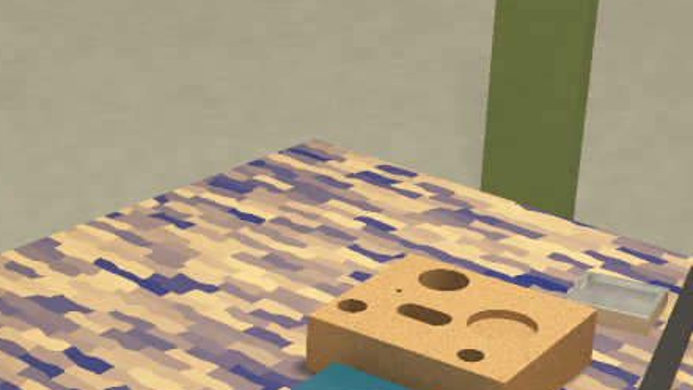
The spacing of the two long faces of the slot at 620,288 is 1.2 inches.
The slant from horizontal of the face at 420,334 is 0 deg.
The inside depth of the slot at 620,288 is 0.2 inches.
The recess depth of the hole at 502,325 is 0.3 inches.
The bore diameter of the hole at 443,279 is 1.5 inches.
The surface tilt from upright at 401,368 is 0 deg.
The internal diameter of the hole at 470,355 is 0.8 inches.
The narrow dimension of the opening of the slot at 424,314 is 0.9 inches.
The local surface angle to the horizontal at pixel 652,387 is 0 deg.
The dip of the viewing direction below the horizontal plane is 22 deg.
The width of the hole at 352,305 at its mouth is 0.9 inches.
